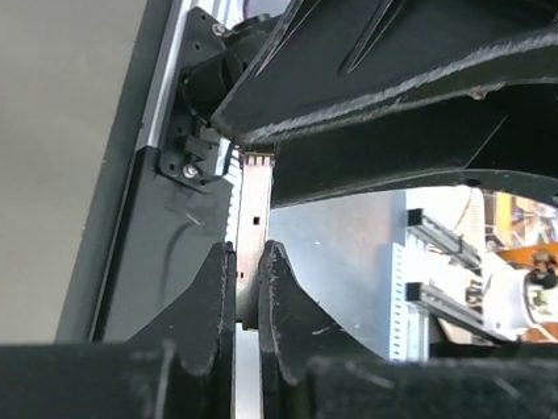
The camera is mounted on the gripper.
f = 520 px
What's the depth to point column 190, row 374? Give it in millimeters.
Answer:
42 millimeters.
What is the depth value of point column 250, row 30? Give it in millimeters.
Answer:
430 millimeters.
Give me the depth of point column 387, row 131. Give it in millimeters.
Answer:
184 millimeters.
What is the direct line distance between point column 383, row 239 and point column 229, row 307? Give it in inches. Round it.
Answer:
29 inches.
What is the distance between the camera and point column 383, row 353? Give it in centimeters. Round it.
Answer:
76 centimeters.
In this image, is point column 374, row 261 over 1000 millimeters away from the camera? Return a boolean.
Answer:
False
